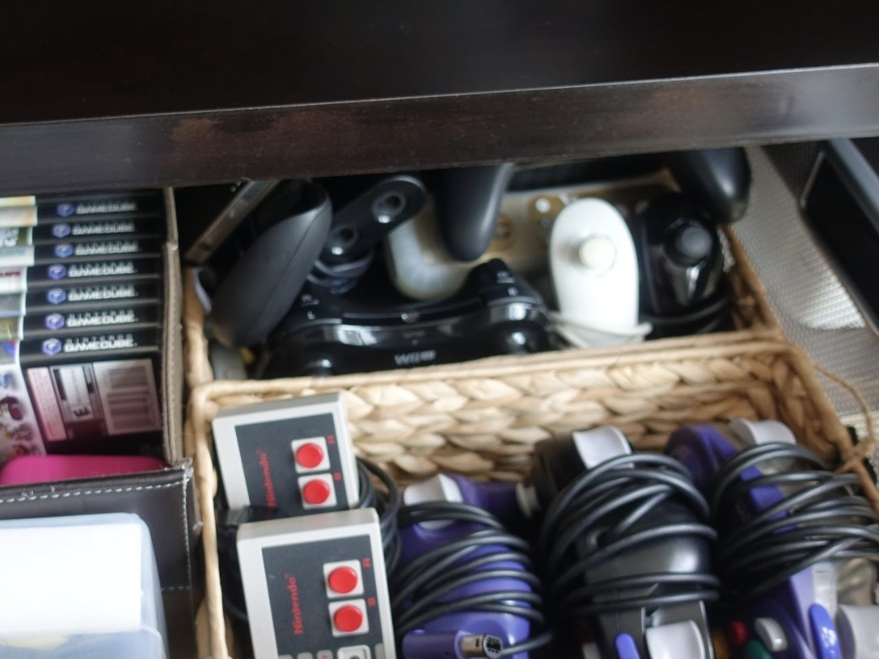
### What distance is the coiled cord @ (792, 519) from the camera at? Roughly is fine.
0.57 metres.

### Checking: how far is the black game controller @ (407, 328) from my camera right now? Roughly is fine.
0.68 metres.

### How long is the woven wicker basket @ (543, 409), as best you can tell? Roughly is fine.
0.33 metres.

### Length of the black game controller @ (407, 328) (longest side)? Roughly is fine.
0.14 metres.

